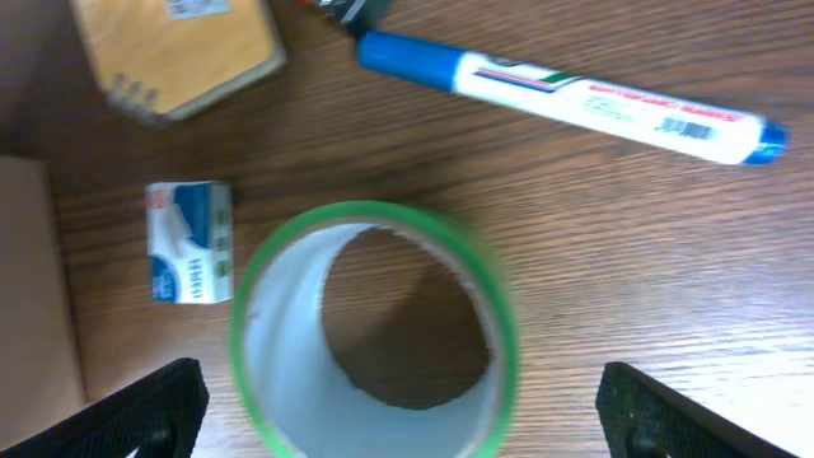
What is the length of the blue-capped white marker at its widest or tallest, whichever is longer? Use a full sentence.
The estimate for the length of the blue-capped white marker is 14.0 cm.
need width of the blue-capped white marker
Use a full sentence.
The breadth of the blue-capped white marker is about 1.5 cm.
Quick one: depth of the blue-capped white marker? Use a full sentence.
The distance between the lens and the blue-capped white marker is 13.4 cm.
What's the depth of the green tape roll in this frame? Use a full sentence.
Relative to the camera, the green tape roll sits at a depth of 17.1 cm.
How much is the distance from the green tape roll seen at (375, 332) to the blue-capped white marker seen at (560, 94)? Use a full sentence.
The estimated distance from the blue-capped white marker to the green tape roll is 11.3 cm.
